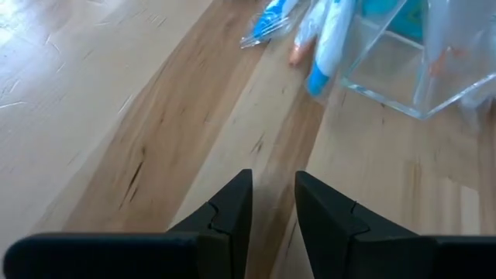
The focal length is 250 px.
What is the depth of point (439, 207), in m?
0.12
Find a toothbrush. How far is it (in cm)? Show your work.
Position in the image: (339, 14)
Opposite edges: (317, 43), (342, 50)
Size in pixels = √((342 - 317)² + (50 - 43)²) = 26 px
True size ≈ 1.3 cm
Distance = focal length · true size / size in pixels = 250 · 1.3 / 26 = 12.5 cm
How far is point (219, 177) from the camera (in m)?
0.11
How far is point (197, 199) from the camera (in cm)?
10.5
